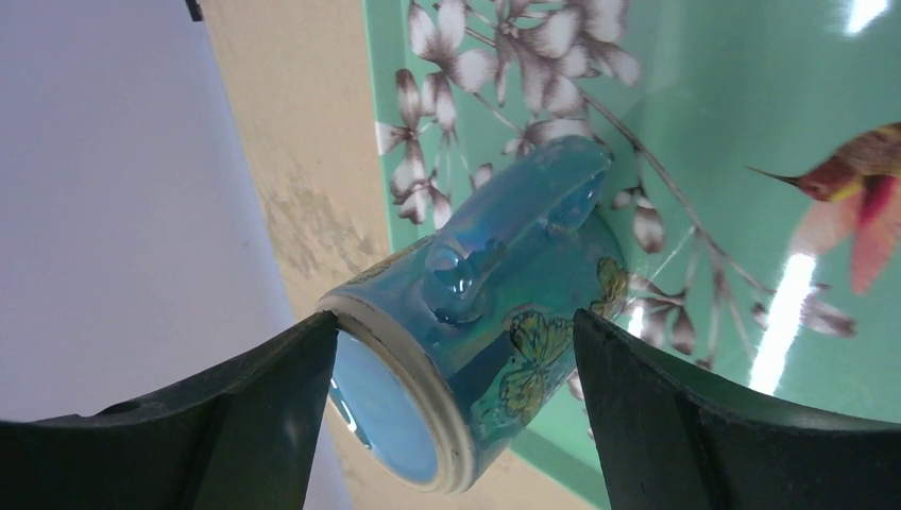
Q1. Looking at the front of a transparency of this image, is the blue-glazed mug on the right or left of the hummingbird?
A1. Left.

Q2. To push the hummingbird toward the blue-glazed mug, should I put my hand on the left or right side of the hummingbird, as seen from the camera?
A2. Right.

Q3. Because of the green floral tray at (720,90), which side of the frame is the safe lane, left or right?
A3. Left.

